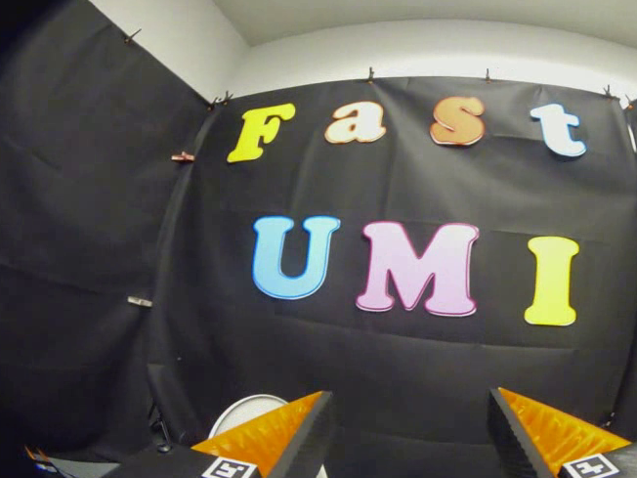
Query: So how far away from us is point (433, 294) in this picture?
Result: 82.8 centimeters.
Query: Is point (460, 144) out past 130 centimeters from the camera?
Result: No.
Query: Depth-wise, point (392, 366) or point (303, 56): which comes first?
Result: Point (392, 366).
Query: How long would a straight line from point (303, 56) to point (392, 366) be?
Result: 215.1 centimeters.
Query: Tell me how far into the scene point (334, 340) sits, measured from the camera.
Result: 91.1 centimeters.
Query: Which is further off, point (323, 91) or point (281, 61)?
Result: Point (281, 61).
Query: distance from point (323, 91) to point (281, 61)?
Result: 93.1 centimeters.
Query: distance point (334, 340) and point (460, 144)
Result: 84.9 centimeters.
